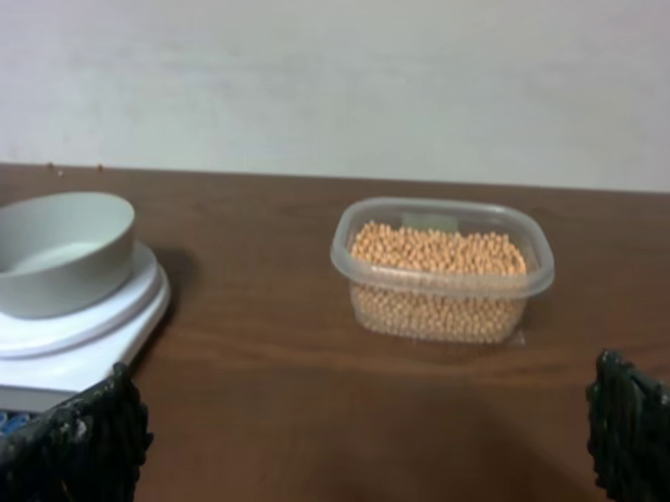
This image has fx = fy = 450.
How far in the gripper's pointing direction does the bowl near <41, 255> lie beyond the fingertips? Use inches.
10.0 inches.
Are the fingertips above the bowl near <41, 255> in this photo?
No.
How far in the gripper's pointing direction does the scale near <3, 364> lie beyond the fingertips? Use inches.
6.4 inches.
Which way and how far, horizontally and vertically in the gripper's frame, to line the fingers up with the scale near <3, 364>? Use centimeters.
23.3 centimeters left and 12.0 centimeters down.
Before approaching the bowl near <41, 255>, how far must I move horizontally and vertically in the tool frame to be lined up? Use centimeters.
25.8 centimeters left and 8.5 centimeters down.
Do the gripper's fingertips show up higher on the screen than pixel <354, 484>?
Yes.
